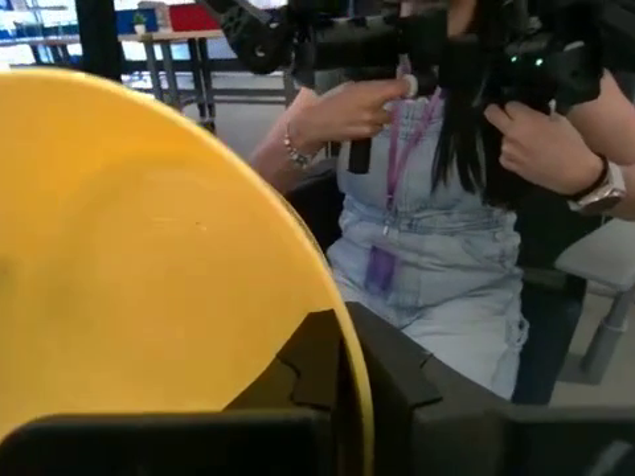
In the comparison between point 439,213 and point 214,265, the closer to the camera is point 214,265.
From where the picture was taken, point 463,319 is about 63.1 centimetres away.
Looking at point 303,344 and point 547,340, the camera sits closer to point 303,344.
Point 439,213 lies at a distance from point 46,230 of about 54.5 centimetres.
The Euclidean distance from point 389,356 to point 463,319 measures 59.8 centimetres.
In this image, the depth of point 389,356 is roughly 7.5 centimetres.
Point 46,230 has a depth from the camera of 12.2 centimetres.
